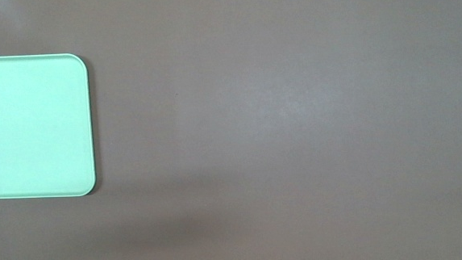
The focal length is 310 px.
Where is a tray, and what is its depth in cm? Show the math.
Location: (30, 149)
Edge pixels: (27, 56), (31, 197)
Span in pixels = sqrt((31 - 27)**2 + (197 - 56)**2) = 141 px
True span ~ 26.7 cm
Depth = focal length * true span / span in pixels = 310 * 26.7 / 141 = 58.7 cm
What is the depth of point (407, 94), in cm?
57.1
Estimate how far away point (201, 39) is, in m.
0.57
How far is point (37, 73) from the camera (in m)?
0.58
